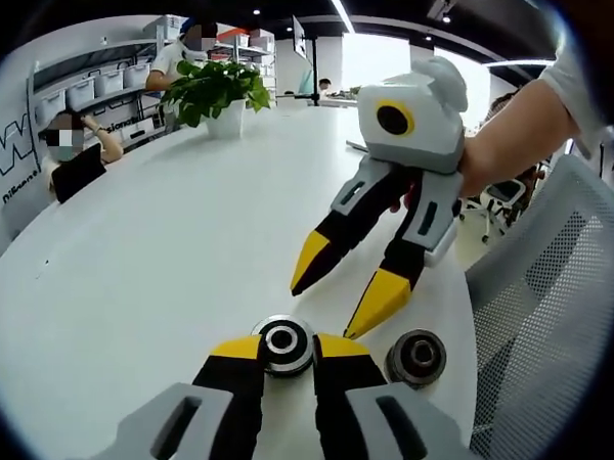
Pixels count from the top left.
less depth (the spot at [137, 167] vs the spot at [413, 134]):
The spot at [413, 134].
lens-to-metal wheel at [282, 341] distance:
11.9 cm.
shallower of the spot at [432, 129] and the spot at [287, 79]:
The spot at [432, 129].
measured depth of the spot at [236, 276]:
18.5 cm.
closer to viewer the spot at [121, 237] vs the spot at [141, 179]:
The spot at [121, 237].
the spot at [413, 134] → the spot at [137, 167] length:
70.6 cm.
